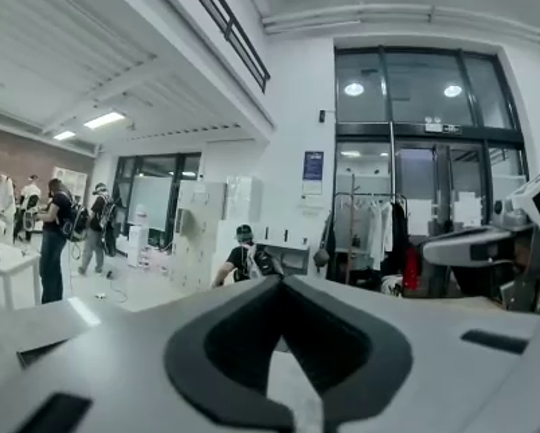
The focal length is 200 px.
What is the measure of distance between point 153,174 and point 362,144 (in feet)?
16.069

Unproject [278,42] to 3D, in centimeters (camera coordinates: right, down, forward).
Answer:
(15.3, -368.9, 335.9)

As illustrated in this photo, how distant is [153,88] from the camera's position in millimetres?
2265

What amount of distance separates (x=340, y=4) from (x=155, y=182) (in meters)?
5.845

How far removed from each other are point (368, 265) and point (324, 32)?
4463mm

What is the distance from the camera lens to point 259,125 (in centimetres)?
288.4

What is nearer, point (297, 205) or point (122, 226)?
point (297, 205)

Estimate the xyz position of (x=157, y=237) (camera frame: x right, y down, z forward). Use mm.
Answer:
(-2718, 570, 4684)

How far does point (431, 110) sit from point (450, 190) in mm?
1450

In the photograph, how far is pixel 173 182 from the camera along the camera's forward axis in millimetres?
4555

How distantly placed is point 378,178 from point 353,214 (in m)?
0.778

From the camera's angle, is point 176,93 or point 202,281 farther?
point 202,281

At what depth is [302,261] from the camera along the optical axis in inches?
118.60

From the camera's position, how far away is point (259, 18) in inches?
114.96

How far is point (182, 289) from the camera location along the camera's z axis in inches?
130.56

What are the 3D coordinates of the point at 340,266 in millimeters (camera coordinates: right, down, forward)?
(1065, 793, 3023)

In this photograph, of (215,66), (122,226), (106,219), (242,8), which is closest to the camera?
(215,66)

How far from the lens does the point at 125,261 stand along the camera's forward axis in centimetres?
421.4

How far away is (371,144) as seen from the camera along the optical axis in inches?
119.58

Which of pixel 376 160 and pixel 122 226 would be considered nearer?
pixel 376 160

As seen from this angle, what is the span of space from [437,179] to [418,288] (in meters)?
1.788

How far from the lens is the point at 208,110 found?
293.6cm

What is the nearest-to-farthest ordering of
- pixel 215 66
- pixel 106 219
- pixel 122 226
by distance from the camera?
pixel 215 66, pixel 106 219, pixel 122 226
